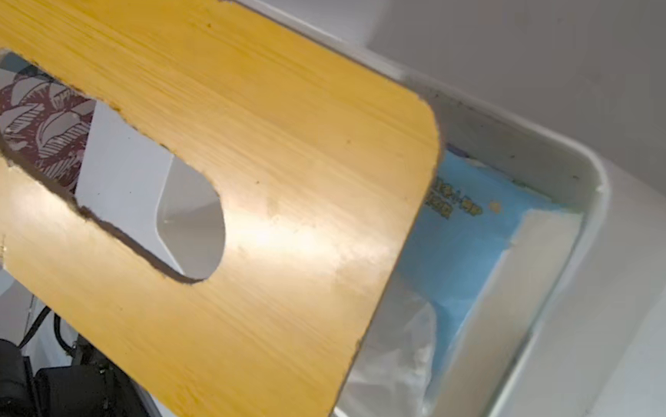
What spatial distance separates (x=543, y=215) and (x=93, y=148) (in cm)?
60.4

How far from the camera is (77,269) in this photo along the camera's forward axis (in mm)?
178

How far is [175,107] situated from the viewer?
144 millimetres

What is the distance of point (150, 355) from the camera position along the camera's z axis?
0.555 feet

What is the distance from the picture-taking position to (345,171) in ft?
0.407

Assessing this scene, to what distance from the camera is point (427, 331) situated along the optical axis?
0.562 ft

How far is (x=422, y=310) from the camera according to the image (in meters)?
0.174

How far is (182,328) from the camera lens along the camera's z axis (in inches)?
6.30

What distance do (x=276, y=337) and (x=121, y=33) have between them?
9.1cm

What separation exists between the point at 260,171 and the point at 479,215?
0.076 metres

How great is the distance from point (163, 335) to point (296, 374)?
0.162ft

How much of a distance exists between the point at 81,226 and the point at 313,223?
0.090m

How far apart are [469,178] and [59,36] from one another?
0.137 metres

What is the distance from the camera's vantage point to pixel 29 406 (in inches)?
17.42

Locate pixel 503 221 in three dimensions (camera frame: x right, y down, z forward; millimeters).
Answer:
(54, 4, 164)

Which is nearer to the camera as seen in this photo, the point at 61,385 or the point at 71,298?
the point at 71,298

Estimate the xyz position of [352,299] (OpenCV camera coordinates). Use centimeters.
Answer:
(0.5, 2.1, 13.0)

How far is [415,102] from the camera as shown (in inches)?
4.51

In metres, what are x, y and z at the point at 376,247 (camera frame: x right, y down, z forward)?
(0.010, 0.009, 0.124)
